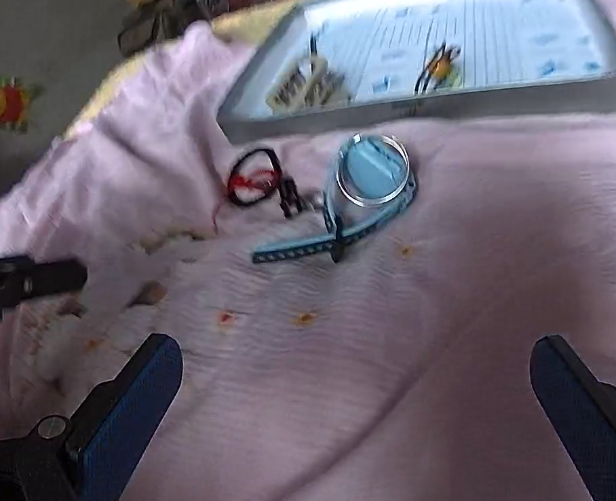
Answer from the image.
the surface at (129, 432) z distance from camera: 3in
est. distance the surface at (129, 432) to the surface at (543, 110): 12in
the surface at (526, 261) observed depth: 7in
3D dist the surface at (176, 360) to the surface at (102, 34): 103in
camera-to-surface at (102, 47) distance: 81in
